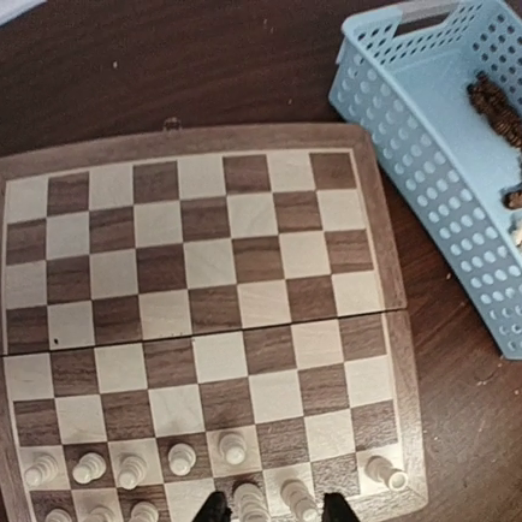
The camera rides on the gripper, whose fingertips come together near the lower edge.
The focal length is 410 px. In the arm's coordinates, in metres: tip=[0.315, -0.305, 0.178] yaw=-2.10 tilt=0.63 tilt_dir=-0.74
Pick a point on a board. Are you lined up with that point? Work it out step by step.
Board: at (188, 288)
Spot straight below the gripper: (241, 432)
Error right in the picture ≈ -0.034 m
Error up in the picture ≈ 0.088 m
Picture right, in the arm's axes = (cos(yaw), sin(yaw)) = (cos(-2.10), sin(-2.10)) = (-0.505, -0.863)
Picture up, in the arm's axes = (-sin(yaw), cos(yaw)) = (0.863, -0.505)
Move = error right × picture right + error up × picture up = -0.034 × (-0.505, -0.863) + 0.088 × (0.863, -0.505) = (0.093, -0.015) m
Goal = tip + move = (0.315, -0.305) + (0.093, -0.015) = (0.408, -0.320) m
Distance to move = √(0.093² + (-0.015)²) = 0.094 m
Lined up (within 0.02 m)? 0.094 ≥ 0.02, so no
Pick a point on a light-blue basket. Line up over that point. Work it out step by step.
Light-blue basket: at (402, 72)
Spot straight below the gripper: (241, 432)
Error right in the picture ≈ 0.144 m
Error up in the picture ≈ 0.307 m
Picture right, in the arm's axes = (cos(yaw), sin(yaw)) = (cos(-2.10), sin(-2.10)) = (-0.505, -0.863)
Picture up, in the arm's axes = (-sin(yaw), cos(yaw)) = (0.863, -0.505)
Move = error right × picture right + error up × picture up = 0.144 × (-0.505, -0.863) + 0.307 × (0.863, -0.505) = (0.192, -0.279) m
Goal = tip + move = (0.315, -0.305) + (0.192, -0.279) = (0.507, -0.584) m
Distance to move = √(0.192² + (-0.279)²) = 0.339 m
Lined up already (within 0.02 m)? 0.339 ≥ 0.02, so no
